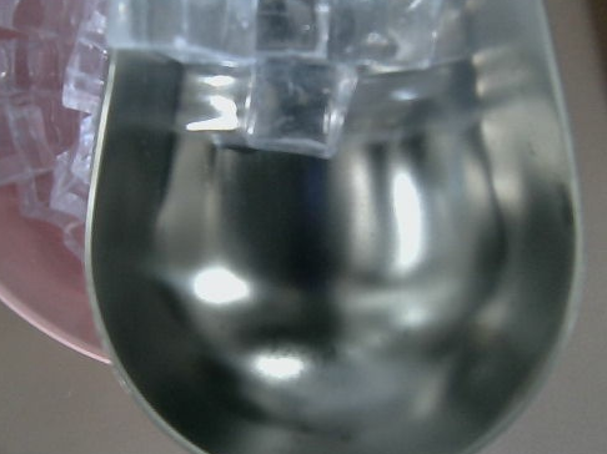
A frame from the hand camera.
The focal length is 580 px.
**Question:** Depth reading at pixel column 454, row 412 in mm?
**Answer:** Approximately 127 mm.

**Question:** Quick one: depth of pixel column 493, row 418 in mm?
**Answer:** Looks like 125 mm.

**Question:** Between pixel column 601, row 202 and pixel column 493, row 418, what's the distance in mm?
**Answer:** Roughly 244 mm in a straight line.

